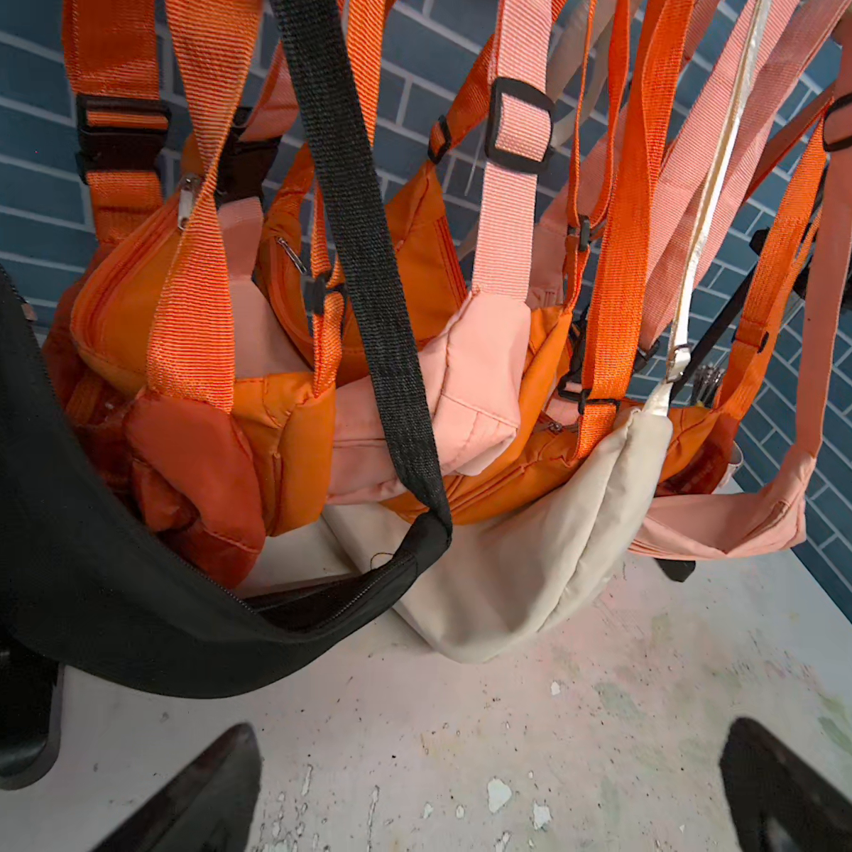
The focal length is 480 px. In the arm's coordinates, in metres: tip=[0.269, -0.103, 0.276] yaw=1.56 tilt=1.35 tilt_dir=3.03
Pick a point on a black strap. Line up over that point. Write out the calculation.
Black strap: at (395, 353)
Spot straight below the gripper: below the image
Error right in the image ≈ -0.038 m
Error up in the image ≈ 0.154 m
Image right, in the arm's axes = (cos(yaw), sin(yaw)) = (cos(1.56), sin(1.56)) = (0.011, 1.000)
Image up, in the arm's axes = (-sin(yaw), cos(yaw)) = (-1.000, 0.011)
Move = error right × image right + error up × image up = -0.038 × (0.011, 1.000) + 0.154 × (-1.000, 0.011) = (-0.154, -0.036) m
Goal = tip + move = (0.269, -0.103) + (-0.154, -0.036) = (0.115, -0.139) m
Distance to move = √((-0.154)² + (-0.036)²) = 0.158 m
Lined up to begin with (within 0.02 m)? 0.158 ≥ 0.02, so no
